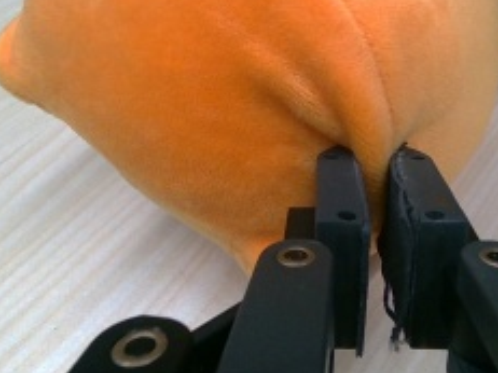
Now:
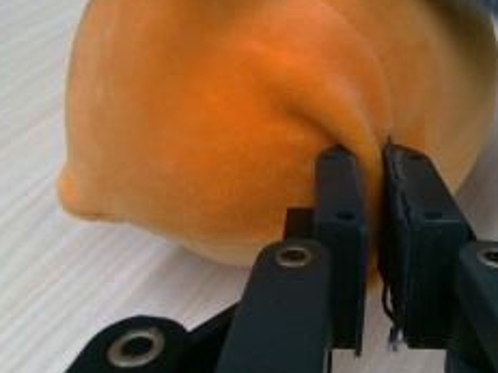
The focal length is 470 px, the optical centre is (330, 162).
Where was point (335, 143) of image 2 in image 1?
moved
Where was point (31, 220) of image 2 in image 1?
out of view
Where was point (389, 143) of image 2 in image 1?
moved
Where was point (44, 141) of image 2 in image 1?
[16, 113]
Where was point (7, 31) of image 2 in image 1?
out of view
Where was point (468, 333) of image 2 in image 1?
on the gripper
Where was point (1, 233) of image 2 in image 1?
out of view
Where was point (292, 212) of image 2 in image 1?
on the gripper
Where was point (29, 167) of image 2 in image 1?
out of view
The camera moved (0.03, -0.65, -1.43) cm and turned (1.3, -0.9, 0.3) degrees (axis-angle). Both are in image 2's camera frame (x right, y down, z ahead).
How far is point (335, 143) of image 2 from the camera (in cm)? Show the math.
Same point in image 1: it moved, so can't triangulate
Depth ≈ 9.5 cm
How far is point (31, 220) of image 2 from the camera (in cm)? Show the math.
Same point in image 1: out of view, so can't triangulate
Depth ≈ 20.0 cm
